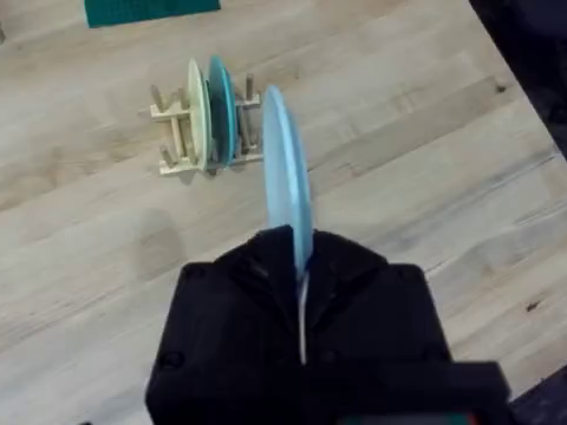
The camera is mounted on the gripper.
**Question:** Estimate the true distance between the table @ column 54, row 272 and the teal plate @ column 222, row 112. Report lengths in mm. Return JSON.
**Answer:** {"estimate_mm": 251}

**Question:** Estimate the true distance between the small wooden dish rack @ column 207, row 154 and point column 371, row 46. Report lengths in mm. Return JSON.
**Answer:** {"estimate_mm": 285}

**Question:** Estimate the true distance between point column 47, row 241 and point column 148, row 351. Report lengths in mm. Return JSON.
**Answer:** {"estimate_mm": 161}

**Question:** Estimate the true distance between point column 39, row 298 and point column 135, row 93. Report lengths in mm. Return JSON.
**Answer:** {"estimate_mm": 251}

**Question:** Estimate the true distance between point column 75, row 60 and point column 321, row 148. Report lengths in mm. Return JSON.
**Answer:** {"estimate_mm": 311}

**Question:** If you measured from the camera, would point column 321, row 148 or the small wooden dish rack @ column 207, row 154 be closer? Return JSON.
**Answer:** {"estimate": "small wooden dish rack @ column 207, row 154"}

**Question:** farther from camera: the teal plate @ column 222, row 112 or point column 371, row 46? Return JSON.
**Answer:** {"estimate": "point column 371, row 46"}

**Question:** I'd like the distance from the camera to the table @ column 54, row 272. Report lengths in mm. Return JSON.
**Answer:** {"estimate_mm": 471}

